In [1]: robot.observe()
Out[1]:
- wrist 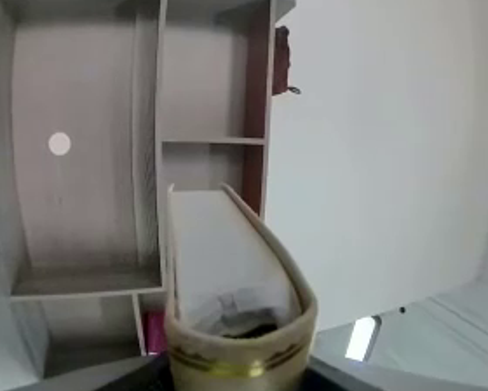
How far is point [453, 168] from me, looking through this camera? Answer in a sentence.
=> Point [453, 168] sits 979 millimetres from the camera.
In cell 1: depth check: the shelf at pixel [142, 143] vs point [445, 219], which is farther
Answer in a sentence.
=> Comparing how far the shelf at pixel [142, 143] and point [445, 219] are from the camera, the farther is point [445, 219].
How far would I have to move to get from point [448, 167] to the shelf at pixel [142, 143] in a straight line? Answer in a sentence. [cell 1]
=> Measured in 3D, the distance from point [448, 167] to the shelf at pixel [142, 143] is 1158 millimetres.
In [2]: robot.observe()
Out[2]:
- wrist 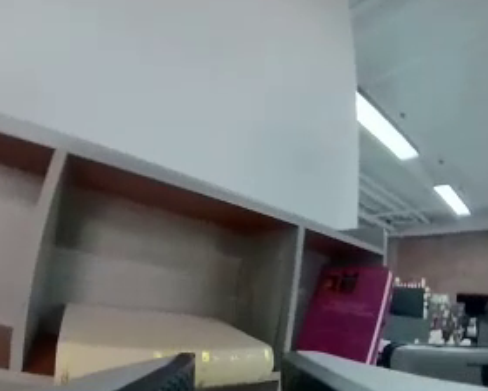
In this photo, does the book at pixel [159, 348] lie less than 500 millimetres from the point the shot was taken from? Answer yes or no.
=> yes
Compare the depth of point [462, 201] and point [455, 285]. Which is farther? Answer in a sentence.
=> When point [462, 201] and point [455, 285] are compared by camera distance, the farther is point [455, 285].
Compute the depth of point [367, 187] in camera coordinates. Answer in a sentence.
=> Relative to the camera, point [367, 187] sits at a depth of 3981 millimetres.
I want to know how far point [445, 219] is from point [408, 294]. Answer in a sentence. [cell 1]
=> Between point [445, 219] and point [408, 294], the distance is 381 millimetres.
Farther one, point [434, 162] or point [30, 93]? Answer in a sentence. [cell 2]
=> From the camera's viewpoint, the farther of point [434, 162] and point [30, 93] is point [434, 162].
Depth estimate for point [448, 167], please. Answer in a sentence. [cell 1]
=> The camera is separated from point [448, 167] by 960 millimetres.
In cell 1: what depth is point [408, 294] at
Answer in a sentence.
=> Point [408, 294] has a depth from the camera of 1043 millimetres.
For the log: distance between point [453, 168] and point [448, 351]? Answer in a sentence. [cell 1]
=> From point [453, 168] to point [448, 351] it is 1449 millimetres.
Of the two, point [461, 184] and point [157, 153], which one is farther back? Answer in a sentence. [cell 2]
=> Depth comparison of point [461, 184] and point [157, 153]: the farther is point [461, 184].
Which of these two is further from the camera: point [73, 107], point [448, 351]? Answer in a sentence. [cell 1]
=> Of point [73, 107] and point [448, 351], the more remote from the camera is point [448, 351].
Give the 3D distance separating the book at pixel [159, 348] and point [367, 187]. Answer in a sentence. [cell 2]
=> Between the book at pixel [159, 348] and point [367, 187], the distance is 4292 millimetres.
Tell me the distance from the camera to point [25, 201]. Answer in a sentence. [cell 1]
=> By my estimate, point [25, 201] is 506 millimetres from the camera.
